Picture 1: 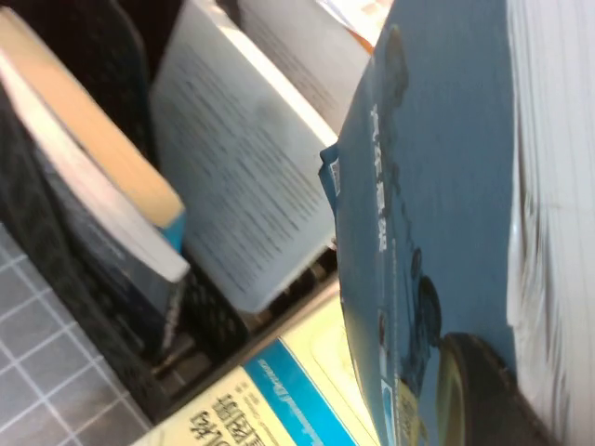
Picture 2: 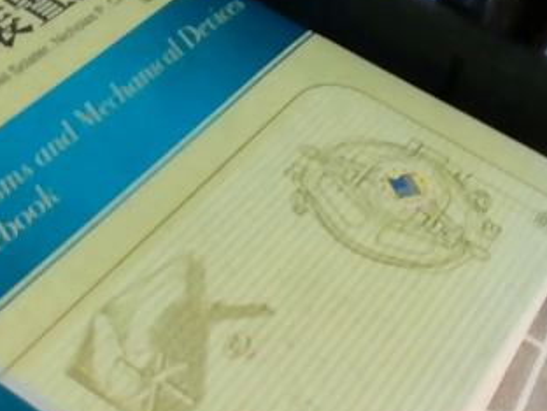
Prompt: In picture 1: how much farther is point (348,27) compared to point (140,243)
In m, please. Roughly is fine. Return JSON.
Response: {"estimate_m": 0.14}

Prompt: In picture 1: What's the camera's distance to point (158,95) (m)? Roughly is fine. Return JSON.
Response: {"estimate_m": 0.48}

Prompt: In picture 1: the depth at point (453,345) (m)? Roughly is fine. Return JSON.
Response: {"estimate_m": 0.10}

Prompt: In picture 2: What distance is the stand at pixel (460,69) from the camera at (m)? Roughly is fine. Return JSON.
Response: {"estimate_m": 0.36}

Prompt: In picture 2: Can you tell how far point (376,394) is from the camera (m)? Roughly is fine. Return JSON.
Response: {"estimate_m": 0.28}

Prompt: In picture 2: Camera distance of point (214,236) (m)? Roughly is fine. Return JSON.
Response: {"estimate_m": 0.30}

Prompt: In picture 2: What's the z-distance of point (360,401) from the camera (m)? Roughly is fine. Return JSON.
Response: {"estimate_m": 0.27}

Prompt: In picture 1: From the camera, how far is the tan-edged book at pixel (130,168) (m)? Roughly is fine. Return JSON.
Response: {"estimate_m": 0.32}

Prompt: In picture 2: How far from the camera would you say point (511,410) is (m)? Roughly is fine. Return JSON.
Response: {"estimate_m": 0.36}

